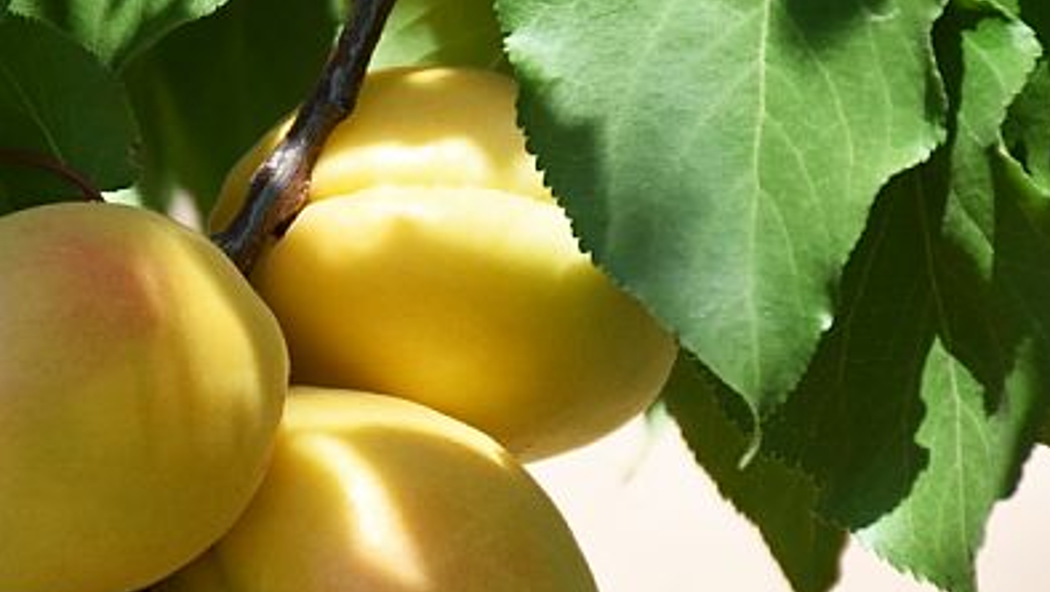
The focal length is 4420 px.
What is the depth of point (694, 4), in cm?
43.7
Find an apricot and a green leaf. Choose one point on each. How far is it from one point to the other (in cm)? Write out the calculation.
Apricot: at (46, 412), depth ≈ 42.7 cm
Green leaf: at (947, 337), depth ≈ 45.9 cm
Offset across the image ≈ 9.2 cm
Depth offset = 45.9 - 42.7 = 3.2 cm
Straight-line distance = sqrt(offset across the image^2 + depth offset^2) = sqrt(9.2^2 + 3.2^2) = 9.7 cm
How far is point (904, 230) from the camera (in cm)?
45.8
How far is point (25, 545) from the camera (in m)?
0.427
